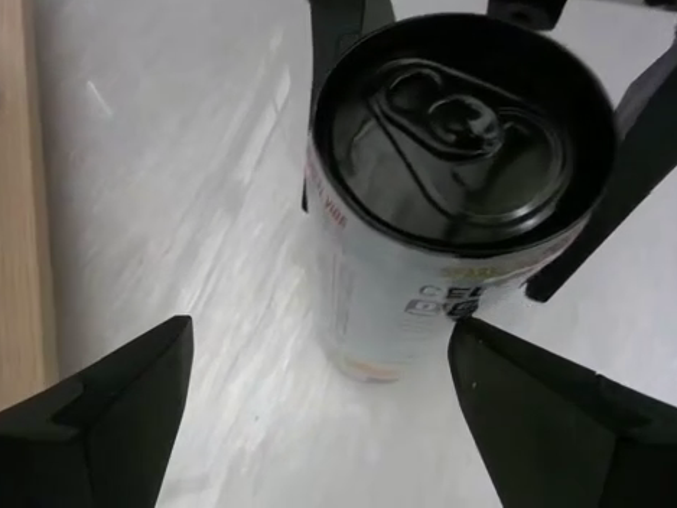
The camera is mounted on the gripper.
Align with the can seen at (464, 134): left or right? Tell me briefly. The lateral correction needed for the can seen at (464, 134) is to the right.
